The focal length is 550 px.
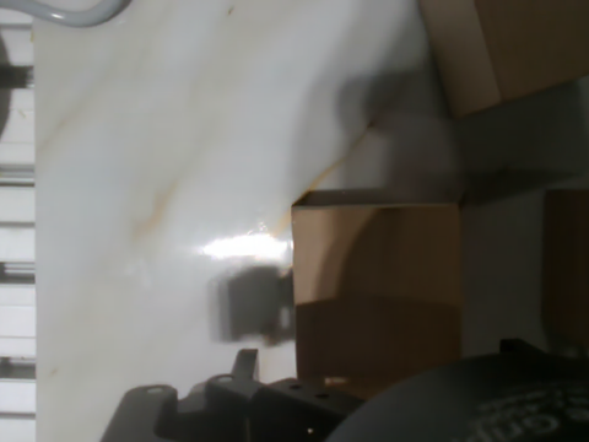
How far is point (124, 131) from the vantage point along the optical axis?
25.1 cm

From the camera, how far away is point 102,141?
0.252 metres

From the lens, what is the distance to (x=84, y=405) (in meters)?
0.257

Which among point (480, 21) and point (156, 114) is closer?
point (480, 21)

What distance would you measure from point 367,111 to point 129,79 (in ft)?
0.357

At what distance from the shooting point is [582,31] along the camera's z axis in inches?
7.52

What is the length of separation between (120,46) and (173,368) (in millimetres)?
149

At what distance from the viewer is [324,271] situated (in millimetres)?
196

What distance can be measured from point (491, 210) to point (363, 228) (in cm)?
8.8

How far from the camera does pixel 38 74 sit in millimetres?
250

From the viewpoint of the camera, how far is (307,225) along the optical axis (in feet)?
0.643

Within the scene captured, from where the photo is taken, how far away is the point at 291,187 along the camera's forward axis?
25.3cm

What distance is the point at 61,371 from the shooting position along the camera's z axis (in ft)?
0.841

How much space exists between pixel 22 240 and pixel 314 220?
146mm

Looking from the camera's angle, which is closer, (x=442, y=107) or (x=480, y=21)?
(x=480, y=21)

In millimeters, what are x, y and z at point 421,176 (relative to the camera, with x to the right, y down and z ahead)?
(57, -20, 253)

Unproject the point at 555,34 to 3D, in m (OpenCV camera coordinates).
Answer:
(0.088, -0.063, 0.191)

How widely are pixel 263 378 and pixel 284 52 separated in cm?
14.9

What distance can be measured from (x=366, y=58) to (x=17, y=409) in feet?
0.751

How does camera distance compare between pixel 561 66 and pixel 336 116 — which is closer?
pixel 561 66

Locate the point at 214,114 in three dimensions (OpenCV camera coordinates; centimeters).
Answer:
(-3.7, -4.8, 25.1)
